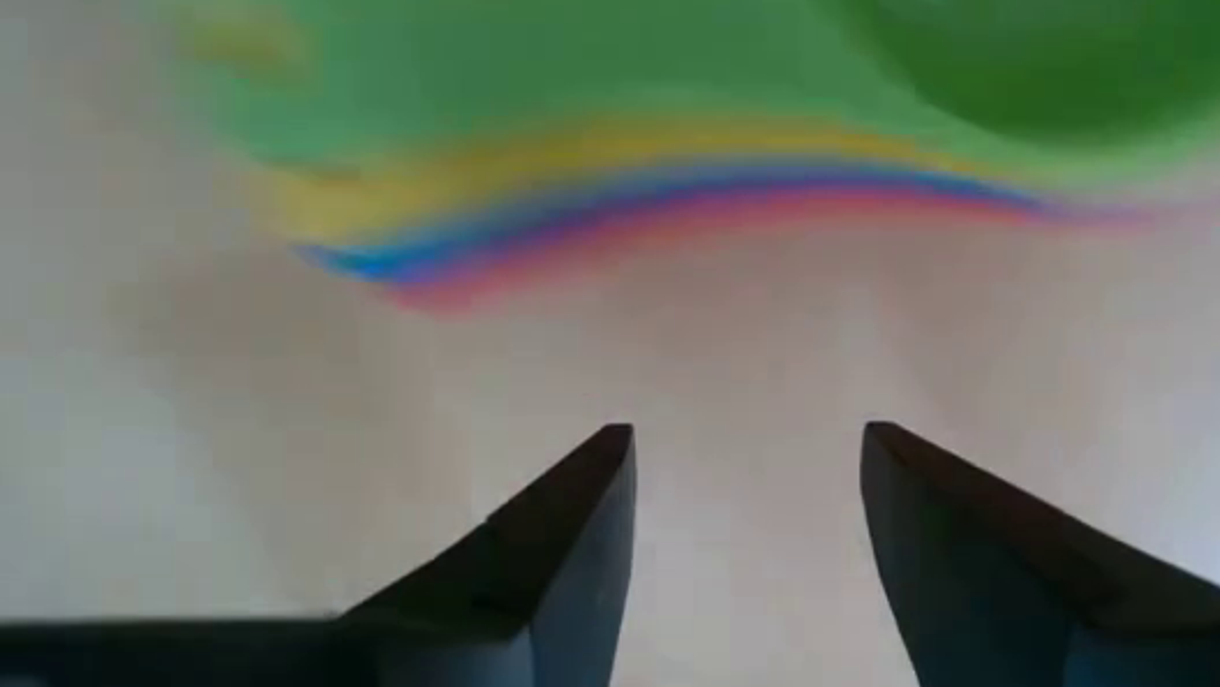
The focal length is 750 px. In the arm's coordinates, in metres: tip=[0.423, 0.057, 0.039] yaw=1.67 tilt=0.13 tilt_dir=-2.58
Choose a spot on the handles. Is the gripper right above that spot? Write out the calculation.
Handles: pixel (650, 200)
Where the gripper would land: (761, 390)
Error right in the image ≈ -0.021 m
Error up in the image ≈ 0.034 m
Image right, in the arm's axes = (cos(yaw), sin(yaw)) = (cos(1.67), sin(1.67)) = (-0.099, 0.995)
Image up, in the arm's axes = (-sin(yaw), cos(yaw)) = (-0.995, -0.099)
Move = error right * image right + error up * image up = -0.021 * (-0.099, 0.995) + 0.034 * (-0.995, -0.099) = (-0.032, -0.024) m
New position = tip + move = (0.423, 0.057) + (-0.032, -0.024) = (0.391, 0.033) m
Length of the move = sqrt((-0.032)^2 + (-0.024)^2) = 0.040 m
Lined up (within 0.02 m)? 0.040 >= 0.02, so no
